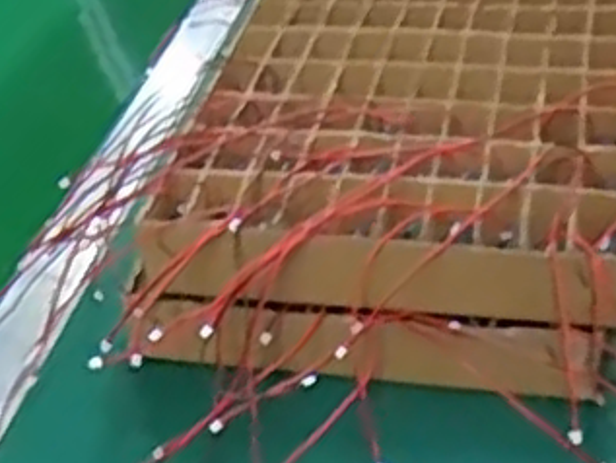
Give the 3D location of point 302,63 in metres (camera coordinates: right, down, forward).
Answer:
(-0.003, -0.101, 0.697)

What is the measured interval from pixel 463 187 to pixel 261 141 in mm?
120

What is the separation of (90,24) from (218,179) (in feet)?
4.462

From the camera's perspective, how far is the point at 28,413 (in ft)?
1.952

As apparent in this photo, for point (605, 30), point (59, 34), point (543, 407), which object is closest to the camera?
point (543, 407)

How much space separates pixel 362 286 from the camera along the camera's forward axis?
1.853ft

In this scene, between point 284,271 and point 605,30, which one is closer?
point 284,271

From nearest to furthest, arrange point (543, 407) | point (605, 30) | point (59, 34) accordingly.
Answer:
point (543, 407), point (605, 30), point (59, 34)

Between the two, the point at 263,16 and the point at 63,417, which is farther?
the point at 263,16

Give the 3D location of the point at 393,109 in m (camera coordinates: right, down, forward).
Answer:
(0.049, -0.069, 0.654)

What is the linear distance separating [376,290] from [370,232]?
0.030 meters

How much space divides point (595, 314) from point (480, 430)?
0.085m

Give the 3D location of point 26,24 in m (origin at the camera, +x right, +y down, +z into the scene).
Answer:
(-0.405, -0.298, 1.705)

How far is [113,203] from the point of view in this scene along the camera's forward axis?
0.632 metres

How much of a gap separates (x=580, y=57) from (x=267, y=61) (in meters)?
0.191

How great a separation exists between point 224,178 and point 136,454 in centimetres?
14.8

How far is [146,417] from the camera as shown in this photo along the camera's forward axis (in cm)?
58.7

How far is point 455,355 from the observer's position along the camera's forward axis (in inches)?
22.07

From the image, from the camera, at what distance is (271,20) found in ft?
2.510

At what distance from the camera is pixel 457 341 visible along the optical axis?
0.561m

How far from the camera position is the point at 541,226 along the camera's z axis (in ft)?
1.834

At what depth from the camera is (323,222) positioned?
552 millimetres
